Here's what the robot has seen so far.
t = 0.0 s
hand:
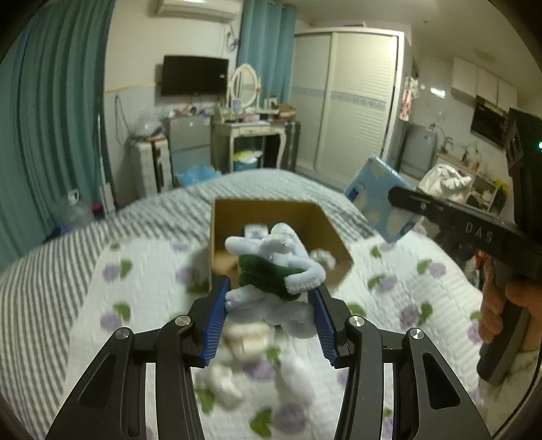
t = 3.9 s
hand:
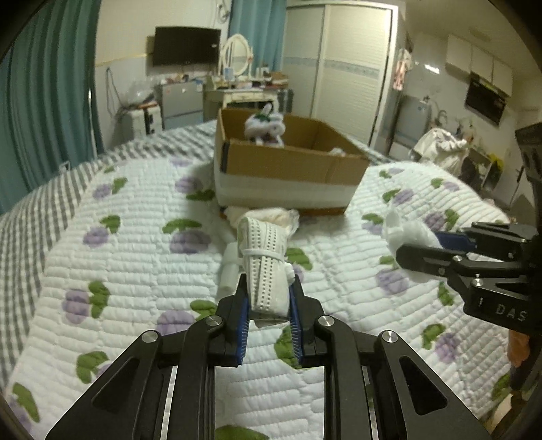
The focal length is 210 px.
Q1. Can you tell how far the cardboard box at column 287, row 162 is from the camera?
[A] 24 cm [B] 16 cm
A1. [A]

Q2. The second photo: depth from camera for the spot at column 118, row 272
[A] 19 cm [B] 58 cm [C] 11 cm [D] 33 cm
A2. [A]

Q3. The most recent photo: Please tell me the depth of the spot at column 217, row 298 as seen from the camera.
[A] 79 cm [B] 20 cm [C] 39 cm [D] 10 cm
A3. [B]

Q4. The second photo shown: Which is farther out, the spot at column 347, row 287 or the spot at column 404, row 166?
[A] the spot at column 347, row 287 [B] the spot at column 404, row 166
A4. [B]

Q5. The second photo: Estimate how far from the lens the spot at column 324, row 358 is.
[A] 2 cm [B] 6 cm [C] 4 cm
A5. [B]

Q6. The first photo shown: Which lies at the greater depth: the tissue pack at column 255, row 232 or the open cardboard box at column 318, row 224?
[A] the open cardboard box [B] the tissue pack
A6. [A]

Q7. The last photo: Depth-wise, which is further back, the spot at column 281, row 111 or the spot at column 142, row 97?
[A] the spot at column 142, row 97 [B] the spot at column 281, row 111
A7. [B]

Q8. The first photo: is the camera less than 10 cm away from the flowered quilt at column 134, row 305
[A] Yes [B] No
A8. [B]

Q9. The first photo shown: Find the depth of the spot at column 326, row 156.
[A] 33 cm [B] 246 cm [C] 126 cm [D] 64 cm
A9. [B]

